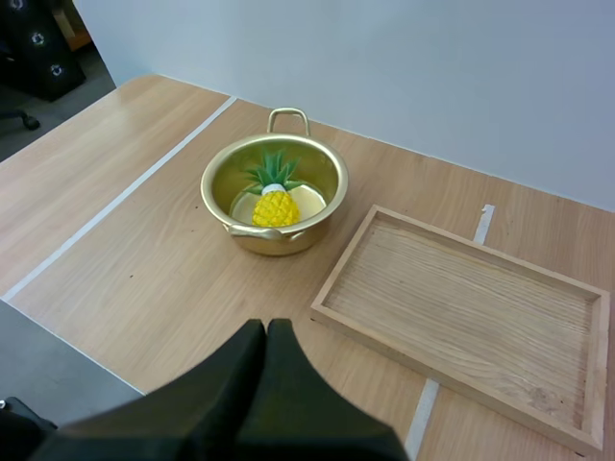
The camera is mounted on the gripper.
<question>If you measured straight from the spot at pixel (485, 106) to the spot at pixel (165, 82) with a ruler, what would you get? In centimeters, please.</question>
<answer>About 56 cm, straight-line.</answer>
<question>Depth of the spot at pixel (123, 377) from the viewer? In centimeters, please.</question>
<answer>Its depth is about 36 cm.</answer>
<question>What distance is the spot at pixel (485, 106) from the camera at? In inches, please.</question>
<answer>Its depth is about 18 in.</answer>
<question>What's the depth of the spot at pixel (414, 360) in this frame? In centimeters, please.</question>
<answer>Somewhere near 34 cm.</answer>
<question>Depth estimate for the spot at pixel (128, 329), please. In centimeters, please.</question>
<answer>Approximately 39 cm.</answer>
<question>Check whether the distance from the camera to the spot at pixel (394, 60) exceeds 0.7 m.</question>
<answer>no</answer>
